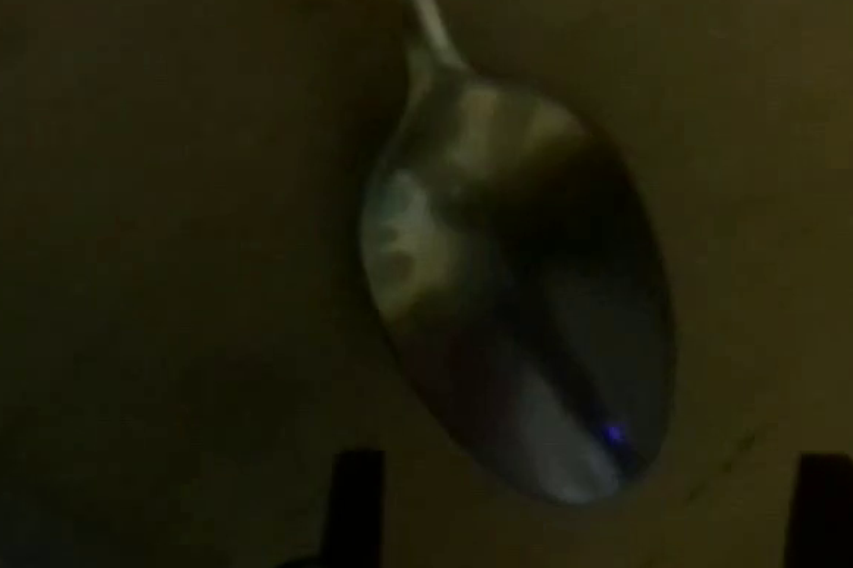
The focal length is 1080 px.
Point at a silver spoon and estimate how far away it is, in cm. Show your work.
Position in the image: (518, 291)
Edges: (358, 226), (604, 132)
Size in the image = √((604 − 358)² + (226 − 132)²) = 263 px
True size ≈ 3.6 cm
Distance = focal length × true size ÷ size in the image = 1080 × 3.6 ÷ 263 = 14.8 cm
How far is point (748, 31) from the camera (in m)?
0.152
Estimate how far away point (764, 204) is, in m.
0.167
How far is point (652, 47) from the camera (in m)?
0.151
